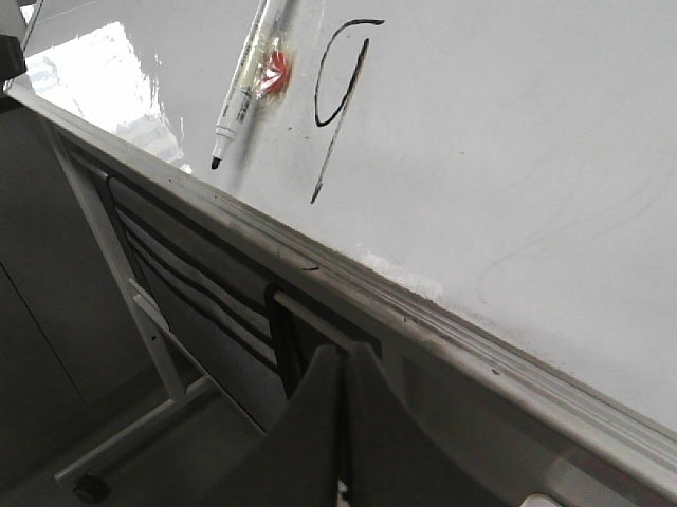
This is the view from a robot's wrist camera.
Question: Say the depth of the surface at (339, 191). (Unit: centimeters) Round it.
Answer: 30cm

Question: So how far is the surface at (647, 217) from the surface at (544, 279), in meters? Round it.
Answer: 0.04m

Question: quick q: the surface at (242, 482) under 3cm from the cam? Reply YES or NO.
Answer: NO

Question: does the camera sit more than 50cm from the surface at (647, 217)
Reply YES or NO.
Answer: NO

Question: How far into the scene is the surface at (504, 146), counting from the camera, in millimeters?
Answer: 242mm

